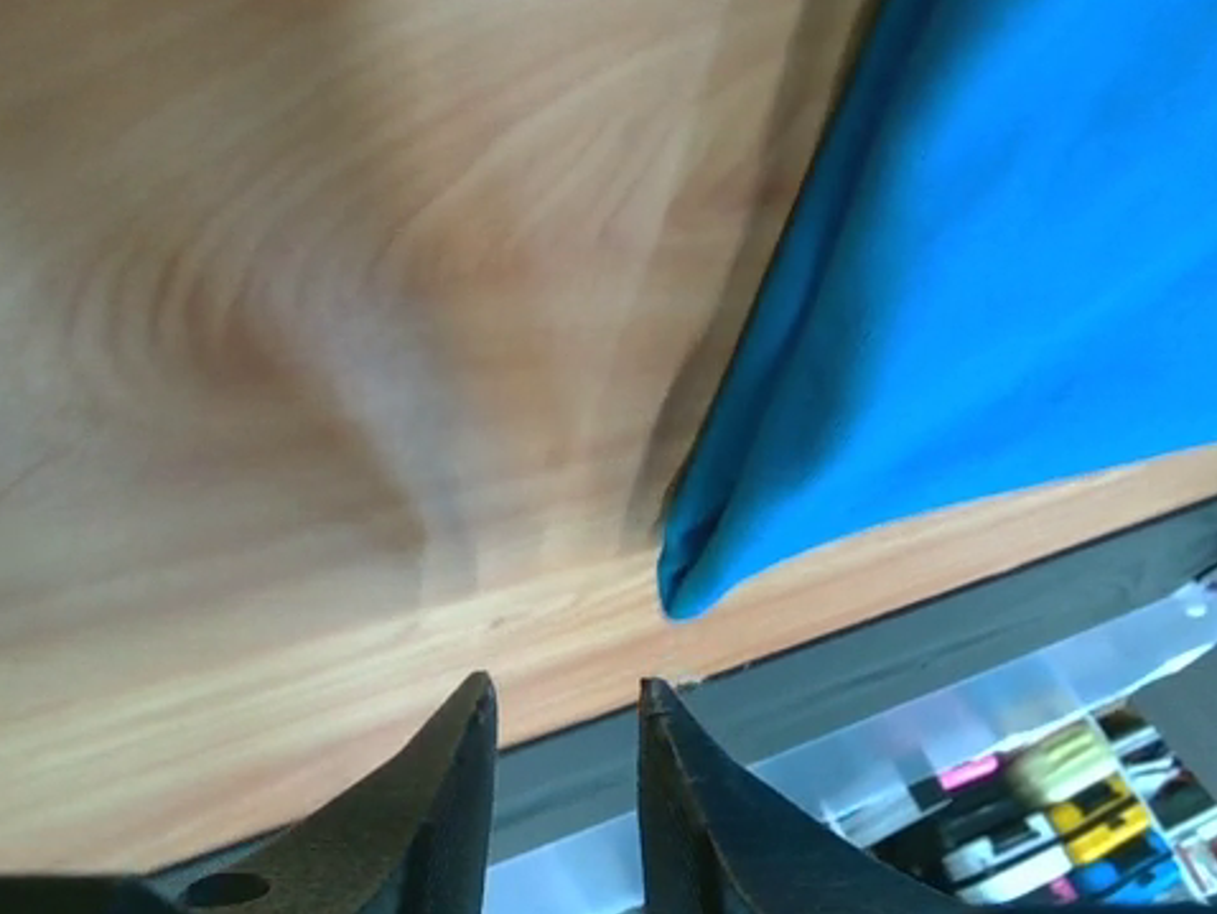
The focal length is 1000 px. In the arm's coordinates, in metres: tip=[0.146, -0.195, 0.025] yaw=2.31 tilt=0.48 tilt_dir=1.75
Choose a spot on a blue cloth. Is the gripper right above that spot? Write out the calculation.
Blue cloth: at (1073, 253)
Where the gripper would land: (509, 578)
Gap right in the picture ≈ 0.062 m
Gap up in the picture ≈ 0.062 m
Picture right, in the arm's axes = (cos(yaw), sin(yaw)) = (cos(2.31), sin(2.31)) = (-0.674, 0.739)
Picture up, in the arm's axes = (-sin(yaw), cos(yaw)) = (-0.739, -0.674)
Move = gap right × picture right + gap up × picture up = 0.062 × (-0.674, 0.739) + 0.062 × (-0.739, -0.674) = (-0.088, 0.004) m
Target = tip + move = (0.146, -0.195) + (-0.088, 0.004) = (0.058, -0.191) m
Distance to move = √((-0.088)² + 0.004²) = 0.088 m
Lined up (within 0.02 m)? 0.088 ≥ 0.02, so no
